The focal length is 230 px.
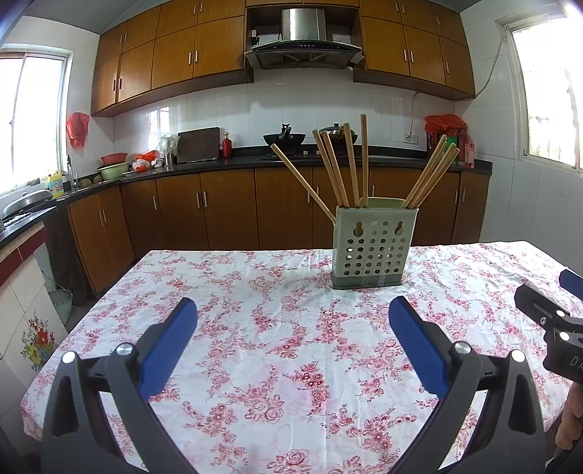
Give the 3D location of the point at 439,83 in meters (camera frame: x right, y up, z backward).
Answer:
(1.218, 1.265, -1.317)

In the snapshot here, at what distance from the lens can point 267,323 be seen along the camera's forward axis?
306mm

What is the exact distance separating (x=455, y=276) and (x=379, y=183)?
1191 millimetres

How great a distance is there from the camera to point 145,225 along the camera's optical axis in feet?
5.20

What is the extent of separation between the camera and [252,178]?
4.784 ft

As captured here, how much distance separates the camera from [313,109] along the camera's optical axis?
1788 mm

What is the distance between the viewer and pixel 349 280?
37.7 cm

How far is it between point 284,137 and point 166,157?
1.15 m

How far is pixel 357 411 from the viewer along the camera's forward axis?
0.575ft

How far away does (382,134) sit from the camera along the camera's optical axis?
1.85 metres

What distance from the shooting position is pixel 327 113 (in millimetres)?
1798

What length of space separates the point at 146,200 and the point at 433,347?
73.66 inches

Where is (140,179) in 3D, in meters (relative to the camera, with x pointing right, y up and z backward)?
(-1.135, 0.427, -1.453)

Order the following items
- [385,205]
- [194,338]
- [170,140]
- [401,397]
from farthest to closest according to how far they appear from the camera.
1. [170,140]
2. [385,205]
3. [194,338]
4. [401,397]

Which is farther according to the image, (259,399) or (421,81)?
(421,81)

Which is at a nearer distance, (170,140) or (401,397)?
(401,397)

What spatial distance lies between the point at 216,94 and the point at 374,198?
199.0cm

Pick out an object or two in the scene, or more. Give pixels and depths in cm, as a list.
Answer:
- pale green perforated utensil holder [373,248]: 35.3 cm
- wok [284,139]: 149.7 cm
- floral tablecloth [280,352]: 25.7 cm
